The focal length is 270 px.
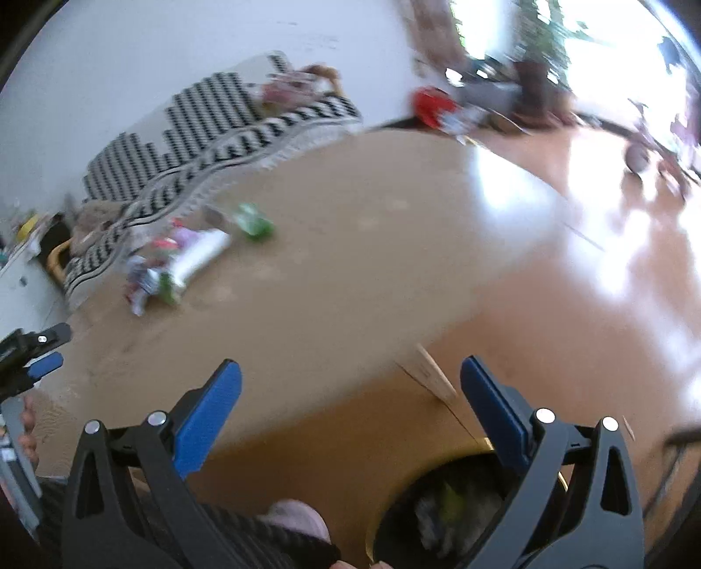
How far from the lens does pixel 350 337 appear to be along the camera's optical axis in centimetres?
18.2

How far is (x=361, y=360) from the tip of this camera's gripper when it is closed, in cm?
4.1

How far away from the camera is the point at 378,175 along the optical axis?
0.350m

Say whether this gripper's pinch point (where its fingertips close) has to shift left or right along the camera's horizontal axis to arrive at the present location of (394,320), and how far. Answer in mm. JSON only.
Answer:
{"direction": "right", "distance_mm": 28}

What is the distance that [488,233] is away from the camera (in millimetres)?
214

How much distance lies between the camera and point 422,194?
0.284 meters

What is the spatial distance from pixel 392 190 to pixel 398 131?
27.7cm

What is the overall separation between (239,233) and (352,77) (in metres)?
1.870

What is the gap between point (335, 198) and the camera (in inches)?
13.07

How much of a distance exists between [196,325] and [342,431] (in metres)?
0.446

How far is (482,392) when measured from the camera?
0.087 m

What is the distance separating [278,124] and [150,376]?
1.039 m

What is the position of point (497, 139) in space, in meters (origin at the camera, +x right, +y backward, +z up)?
(1.001, -1.447, 1.011)

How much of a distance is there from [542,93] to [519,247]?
2330 mm

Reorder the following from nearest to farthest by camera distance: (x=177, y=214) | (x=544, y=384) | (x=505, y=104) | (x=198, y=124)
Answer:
(x=544, y=384) < (x=177, y=214) < (x=198, y=124) < (x=505, y=104)

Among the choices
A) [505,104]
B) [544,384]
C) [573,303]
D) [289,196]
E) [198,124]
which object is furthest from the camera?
[505,104]

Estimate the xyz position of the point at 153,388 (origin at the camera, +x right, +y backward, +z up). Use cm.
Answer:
(-19.2, -19.6, -9.8)

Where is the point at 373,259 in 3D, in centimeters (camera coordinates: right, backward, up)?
(1.9, -23.0, 2.4)

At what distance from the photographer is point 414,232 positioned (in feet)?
0.790

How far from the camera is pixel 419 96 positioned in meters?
1.743

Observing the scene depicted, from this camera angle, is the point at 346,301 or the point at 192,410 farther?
the point at 346,301

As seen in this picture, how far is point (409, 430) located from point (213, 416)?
0.536 metres

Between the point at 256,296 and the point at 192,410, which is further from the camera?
the point at 256,296

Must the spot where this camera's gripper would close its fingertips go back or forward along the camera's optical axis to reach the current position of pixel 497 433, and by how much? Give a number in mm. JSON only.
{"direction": "back", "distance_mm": 56}

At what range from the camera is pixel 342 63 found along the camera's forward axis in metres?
1.424

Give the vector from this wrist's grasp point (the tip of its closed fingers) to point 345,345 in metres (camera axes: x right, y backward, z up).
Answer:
(-0.006, -0.050, -0.003)

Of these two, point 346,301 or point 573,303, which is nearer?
point 346,301
